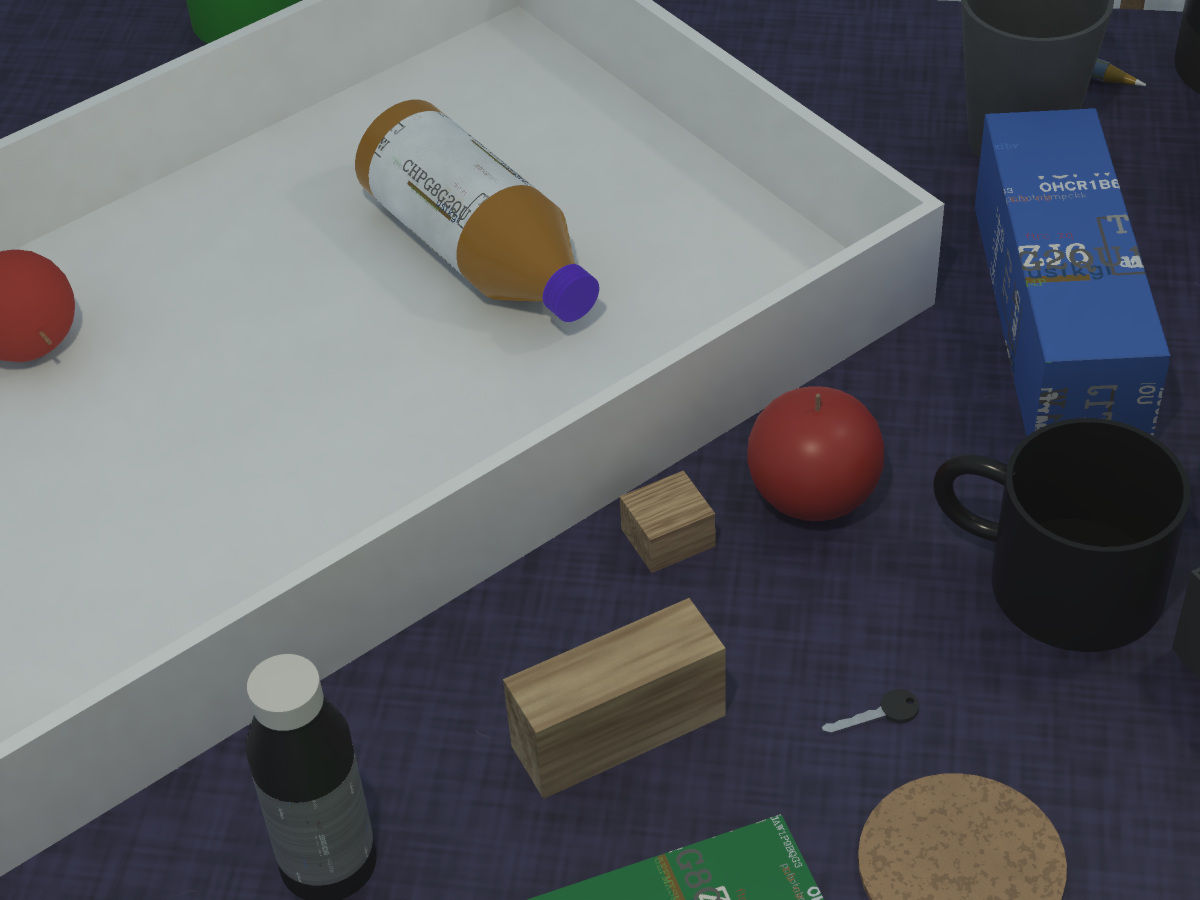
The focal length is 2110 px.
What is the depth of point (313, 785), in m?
0.894
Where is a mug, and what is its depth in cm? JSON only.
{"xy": [1087, 506], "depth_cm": 108.3}
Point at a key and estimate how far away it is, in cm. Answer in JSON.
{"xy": [888, 710], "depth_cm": 101.5}
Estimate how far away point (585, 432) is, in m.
1.068
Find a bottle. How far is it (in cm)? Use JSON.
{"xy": [472, 209], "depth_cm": 118.9}
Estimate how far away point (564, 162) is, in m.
1.310
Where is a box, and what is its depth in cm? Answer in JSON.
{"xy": [1067, 272], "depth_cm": 112.1}
